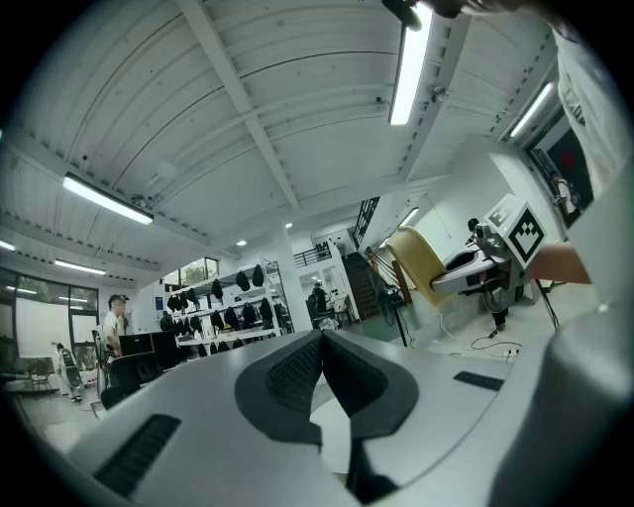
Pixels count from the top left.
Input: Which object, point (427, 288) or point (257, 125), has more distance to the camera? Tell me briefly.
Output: The farther one is point (257, 125).
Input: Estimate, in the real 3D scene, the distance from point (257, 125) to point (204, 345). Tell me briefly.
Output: Looks like 2.81 m.
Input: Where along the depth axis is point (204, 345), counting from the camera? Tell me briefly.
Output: Roughly 1.68 m.
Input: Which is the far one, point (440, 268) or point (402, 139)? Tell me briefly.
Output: That would be point (402, 139).
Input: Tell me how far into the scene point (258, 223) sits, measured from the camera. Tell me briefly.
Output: It's roughly 2.57 m from the lens.
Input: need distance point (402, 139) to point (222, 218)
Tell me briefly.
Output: Roughly 3.15 m in a straight line.
